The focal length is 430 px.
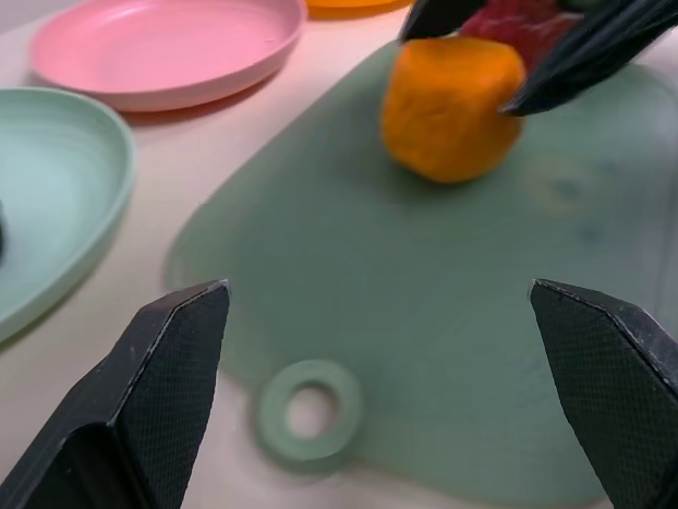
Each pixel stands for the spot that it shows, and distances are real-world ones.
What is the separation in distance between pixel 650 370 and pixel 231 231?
0.577ft

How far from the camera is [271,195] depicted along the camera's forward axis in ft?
0.727

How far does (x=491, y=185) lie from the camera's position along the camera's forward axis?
0.216 m

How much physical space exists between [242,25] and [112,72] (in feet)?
0.361

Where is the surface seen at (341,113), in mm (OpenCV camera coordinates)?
(2, -88, 268)

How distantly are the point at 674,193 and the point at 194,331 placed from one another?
23.5 centimetres

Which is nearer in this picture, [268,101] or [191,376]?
[191,376]

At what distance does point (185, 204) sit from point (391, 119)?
0.112 m

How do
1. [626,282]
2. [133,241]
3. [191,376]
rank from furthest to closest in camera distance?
1. [133,241]
2. [626,282]
3. [191,376]

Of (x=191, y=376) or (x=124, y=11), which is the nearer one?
(x=191, y=376)

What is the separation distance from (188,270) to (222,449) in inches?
3.21

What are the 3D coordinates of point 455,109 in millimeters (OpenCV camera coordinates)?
(49, -61, 181)

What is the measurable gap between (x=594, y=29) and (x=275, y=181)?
0.152 metres

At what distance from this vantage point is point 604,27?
14.5 centimetres

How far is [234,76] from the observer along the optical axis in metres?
0.271

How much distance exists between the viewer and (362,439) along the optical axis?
0.141 meters

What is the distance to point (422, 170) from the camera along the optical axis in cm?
20.7

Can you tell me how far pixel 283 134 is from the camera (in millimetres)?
257

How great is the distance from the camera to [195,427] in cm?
7.7

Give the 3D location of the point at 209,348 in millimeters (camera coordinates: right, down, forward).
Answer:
(-26, 19, 87)

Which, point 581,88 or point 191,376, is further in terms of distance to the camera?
point 581,88

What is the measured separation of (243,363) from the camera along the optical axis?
0.530ft

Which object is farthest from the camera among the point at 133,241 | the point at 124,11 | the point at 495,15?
the point at 124,11
